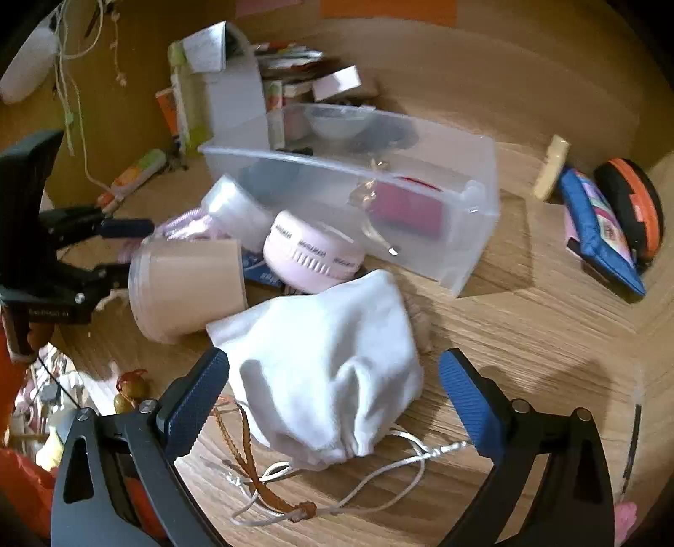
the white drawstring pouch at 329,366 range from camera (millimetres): 102
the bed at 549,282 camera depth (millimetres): Bed not visible.
